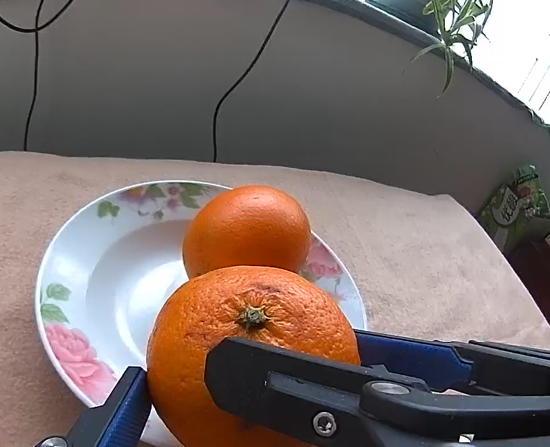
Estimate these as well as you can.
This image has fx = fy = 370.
The image puts the large orange at column 193, row 331 at a depth of 3.9 inches.
The distance between the lens and point column 124, row 364 is 6.0 inches.
The distance of the white floral plate at column 83, row 283 from the large orange at column 193, row 331 is about 4.1 inches.
Relative to the camera, the white floral plate at column 83, row 283 sits at a depth of 6.8 inches.
The distance from the camera to point column 544, row 300 is 26.0 inches.
From where the picture was taken, point column 490, row 36 is about 54.8 inches away.
The distance from the camera to point column 268, row 54 exceeds that to point column 482, row 281 by 2.4 inches.
